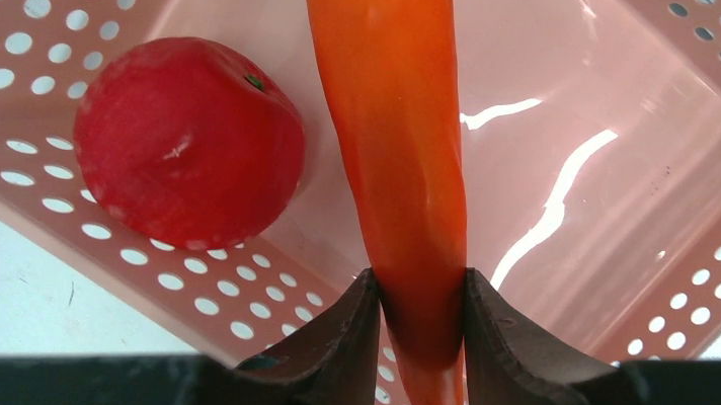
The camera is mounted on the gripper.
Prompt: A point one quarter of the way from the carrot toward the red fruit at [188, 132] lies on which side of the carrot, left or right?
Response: left

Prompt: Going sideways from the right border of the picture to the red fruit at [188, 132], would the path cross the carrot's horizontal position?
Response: yes

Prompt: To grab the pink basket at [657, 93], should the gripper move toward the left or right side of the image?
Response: right

